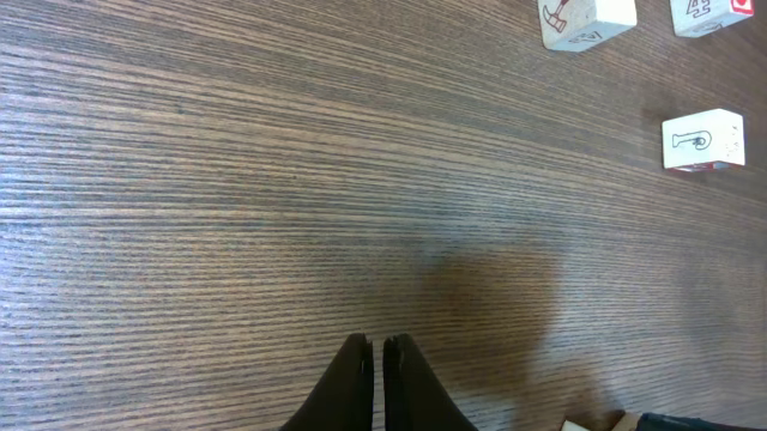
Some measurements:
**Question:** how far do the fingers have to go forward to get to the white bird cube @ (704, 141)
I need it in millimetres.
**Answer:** 148 mm.

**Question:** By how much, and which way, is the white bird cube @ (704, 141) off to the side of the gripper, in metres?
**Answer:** Right by 0.185 m.

